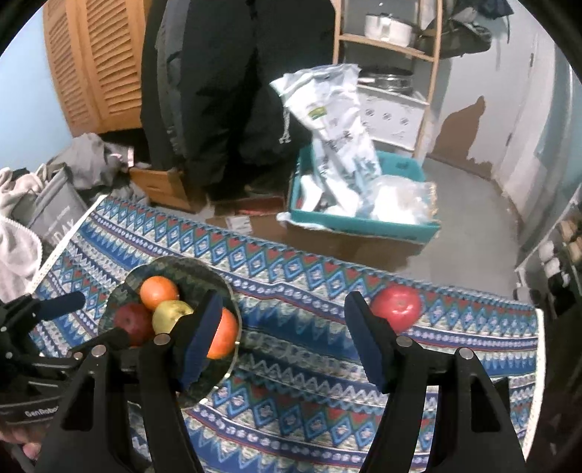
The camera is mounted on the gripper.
### In this image, which is closer: point (x=470, y=151) or point (x=398, y=269)?
point (x=398, y=269)

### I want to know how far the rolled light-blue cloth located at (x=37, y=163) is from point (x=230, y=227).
no rolled light-blue cloth in view

### what depth is the red apple located at (x=397, y=304) at
about 27 cm

